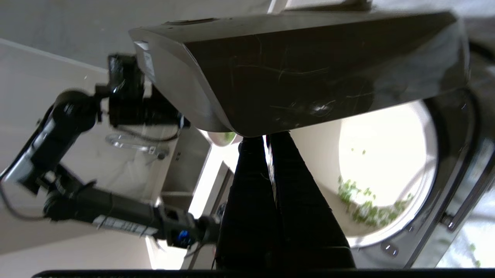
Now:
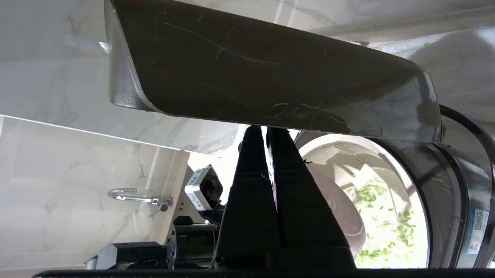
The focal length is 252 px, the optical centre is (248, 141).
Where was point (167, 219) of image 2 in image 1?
[164, 168]
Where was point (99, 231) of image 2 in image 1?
[97, 175]
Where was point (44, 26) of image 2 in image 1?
out of view
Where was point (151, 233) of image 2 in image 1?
[147, 180]
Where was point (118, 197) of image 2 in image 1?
[115, 143]
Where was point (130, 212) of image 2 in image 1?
[126, 161]
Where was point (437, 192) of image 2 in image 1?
[451, 121]
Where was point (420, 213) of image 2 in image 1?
[432, 141]
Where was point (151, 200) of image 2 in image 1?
[148, 149]
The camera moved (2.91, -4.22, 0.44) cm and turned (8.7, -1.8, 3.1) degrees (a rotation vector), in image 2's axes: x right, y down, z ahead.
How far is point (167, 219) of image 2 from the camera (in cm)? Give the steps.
In image 1: (164, 168)
Lens distortion: small
Without the rotation = (164, 168) rotated by (-8.7, 1.8, -3.1) degrees = (173, 212)
Parallax in y = 212 - 219 = -7 px, too small to triangulate
Estimated depth ~ 139.9 cm
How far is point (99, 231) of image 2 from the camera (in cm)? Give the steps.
In image 1: (97, 175)
Lens distortion: small
Without the rotation = (97, 175) rotated by (-8.7, 1.8, -3.1) degrees = (106, 222)
Parallax in y = 222 - 231 = -9 px, too small to triangulate
Estimated depth ~ 133.3 cm
